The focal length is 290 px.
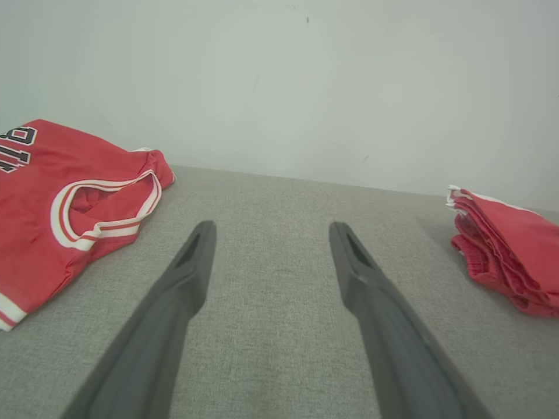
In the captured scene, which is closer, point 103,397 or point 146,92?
point 103,397

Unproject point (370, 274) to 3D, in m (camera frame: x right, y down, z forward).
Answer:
(0.026, 0.018, 0.080)

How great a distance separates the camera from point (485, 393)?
0.636ft

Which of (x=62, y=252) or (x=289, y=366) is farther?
(x=62, y=252)

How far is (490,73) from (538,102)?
0.142 m

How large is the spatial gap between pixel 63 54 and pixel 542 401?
32.14 inches

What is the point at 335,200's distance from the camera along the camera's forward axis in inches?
15.89

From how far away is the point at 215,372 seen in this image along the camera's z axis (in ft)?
0.583

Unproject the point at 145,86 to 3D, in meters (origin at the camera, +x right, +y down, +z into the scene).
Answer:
(-0.269, -0.248, 0.553)

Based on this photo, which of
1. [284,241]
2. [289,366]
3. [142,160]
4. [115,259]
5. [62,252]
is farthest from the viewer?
[142,160]

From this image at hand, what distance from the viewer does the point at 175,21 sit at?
0.511 meters

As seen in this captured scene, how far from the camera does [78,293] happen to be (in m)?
0.208

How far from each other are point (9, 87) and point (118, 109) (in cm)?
22.6

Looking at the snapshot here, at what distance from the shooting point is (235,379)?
17.6 centimetres

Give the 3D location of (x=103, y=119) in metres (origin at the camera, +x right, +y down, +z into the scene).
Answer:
(-0.372, -0.191, 0.573)

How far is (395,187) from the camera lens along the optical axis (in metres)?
0.690

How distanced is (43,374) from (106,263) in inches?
3.81

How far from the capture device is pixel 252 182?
421 mm

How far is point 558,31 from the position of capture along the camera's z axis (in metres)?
0.563

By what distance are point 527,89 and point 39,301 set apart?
0.879 m

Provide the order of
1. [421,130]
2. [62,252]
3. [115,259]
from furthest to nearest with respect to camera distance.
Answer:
[421,130]
[115,259]
[62,252]

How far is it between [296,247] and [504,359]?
19.3cm

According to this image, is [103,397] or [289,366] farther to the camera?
[289,366]
